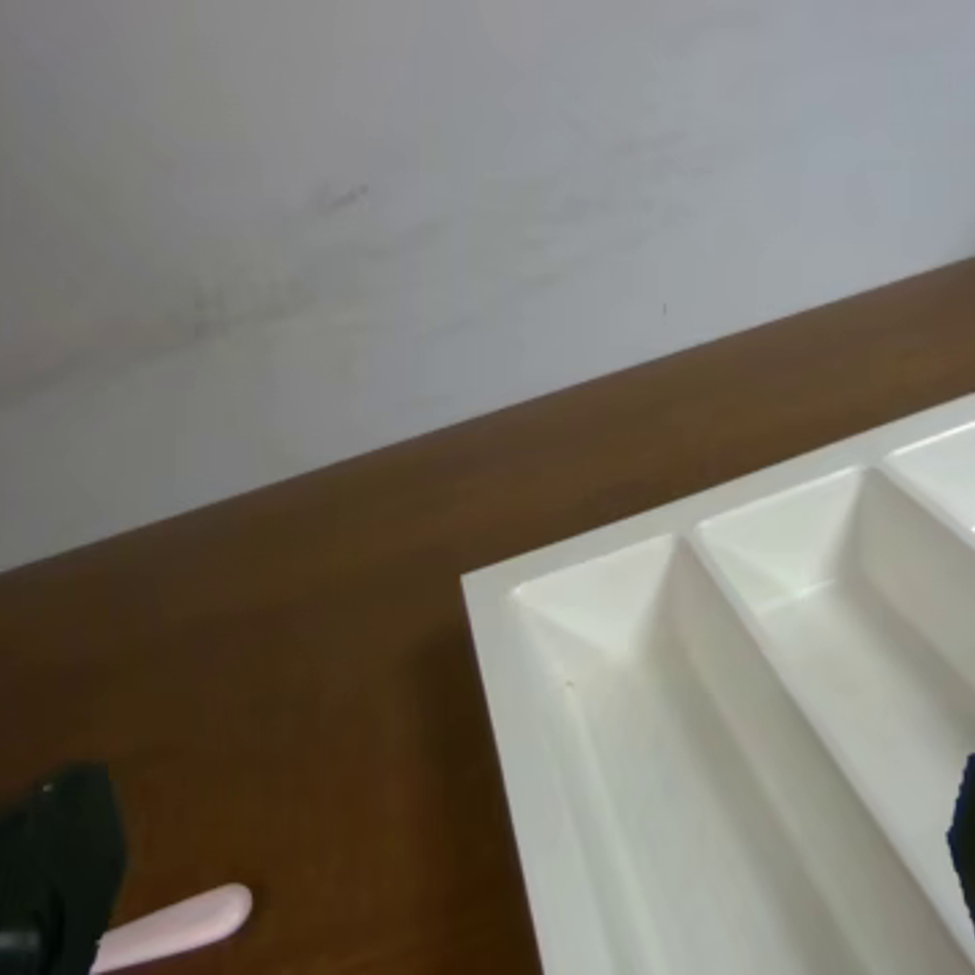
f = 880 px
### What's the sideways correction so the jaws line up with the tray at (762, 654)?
Right by 0.074 m

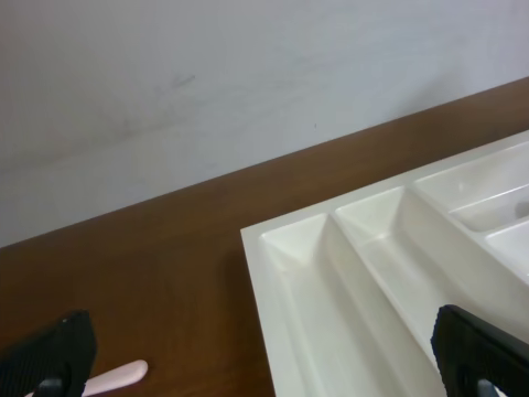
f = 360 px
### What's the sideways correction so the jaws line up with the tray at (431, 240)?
Right by 0.149 m

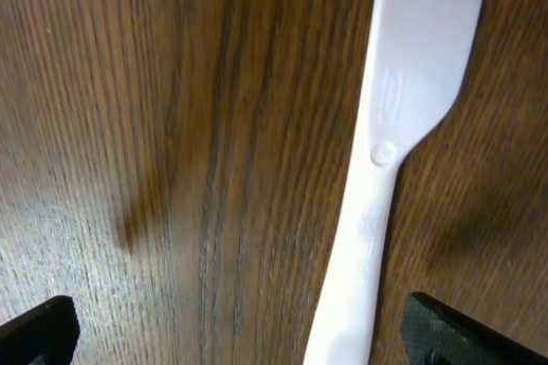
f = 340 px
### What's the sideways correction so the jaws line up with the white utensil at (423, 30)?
Right by 0.041 m

